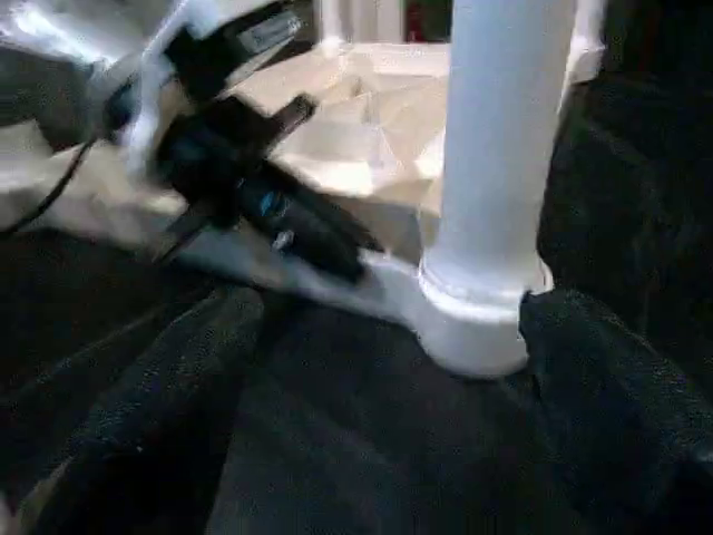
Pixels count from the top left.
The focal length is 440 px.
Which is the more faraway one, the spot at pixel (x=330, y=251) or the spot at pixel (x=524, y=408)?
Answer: spot at pixel (x=330, y=251)
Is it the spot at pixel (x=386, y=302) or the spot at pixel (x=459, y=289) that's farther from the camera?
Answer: spot at pixel (x=386, y=302)
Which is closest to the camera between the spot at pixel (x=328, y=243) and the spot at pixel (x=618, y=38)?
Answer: spot at pixel (x=328, y=243)
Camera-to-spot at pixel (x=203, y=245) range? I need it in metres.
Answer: 0.300
